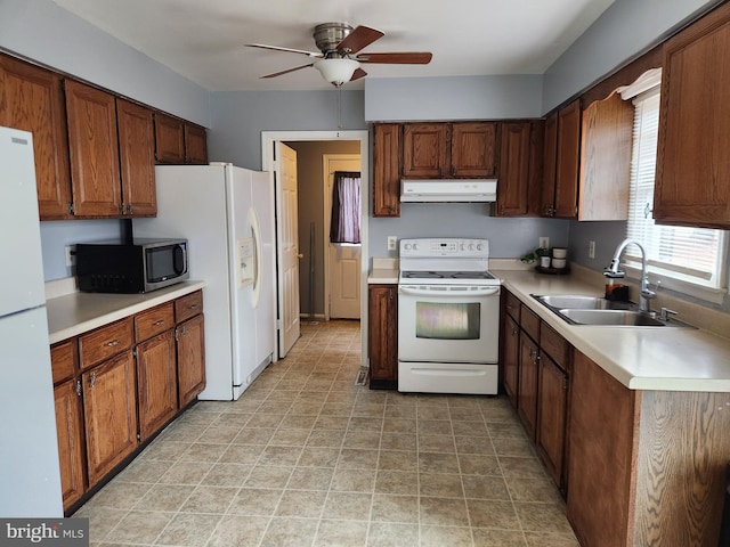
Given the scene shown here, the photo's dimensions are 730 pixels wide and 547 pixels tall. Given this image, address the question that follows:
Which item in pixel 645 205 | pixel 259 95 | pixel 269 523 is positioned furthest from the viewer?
pixel 259 95

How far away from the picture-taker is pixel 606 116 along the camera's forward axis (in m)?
2.81

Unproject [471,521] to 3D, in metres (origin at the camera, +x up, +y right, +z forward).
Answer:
(-1.11, 0.48, 2.13)

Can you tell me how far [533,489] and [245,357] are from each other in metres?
2.15

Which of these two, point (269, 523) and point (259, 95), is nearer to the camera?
point (269, 523)

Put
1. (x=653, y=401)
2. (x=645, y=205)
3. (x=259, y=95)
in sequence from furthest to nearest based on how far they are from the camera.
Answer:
1. (x=259, y=95)
2. (x=645, y=205)
3. (x=653, y=401)

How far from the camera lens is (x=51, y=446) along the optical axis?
1689 mm

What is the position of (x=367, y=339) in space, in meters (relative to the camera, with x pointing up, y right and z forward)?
(-0.58, 0.03, 4.22)

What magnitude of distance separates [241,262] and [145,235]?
2.24 feet

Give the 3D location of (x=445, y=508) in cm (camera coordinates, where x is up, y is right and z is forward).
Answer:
(-110, 38, 222)

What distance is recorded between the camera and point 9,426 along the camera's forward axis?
4.91ft

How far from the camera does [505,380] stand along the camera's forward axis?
3.44 metres

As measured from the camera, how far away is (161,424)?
9.39 feet

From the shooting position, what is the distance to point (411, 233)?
13.4 ft

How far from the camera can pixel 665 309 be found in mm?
2137

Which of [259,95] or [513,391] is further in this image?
[259,95]

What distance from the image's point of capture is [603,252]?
3.15 m

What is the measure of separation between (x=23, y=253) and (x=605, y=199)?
2.89 m

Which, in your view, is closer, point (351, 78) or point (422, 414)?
point (351, 78)

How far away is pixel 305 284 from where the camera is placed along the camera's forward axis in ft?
20.0

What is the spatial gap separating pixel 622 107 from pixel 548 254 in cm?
132

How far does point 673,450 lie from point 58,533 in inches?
84.5

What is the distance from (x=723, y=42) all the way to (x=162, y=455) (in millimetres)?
3125
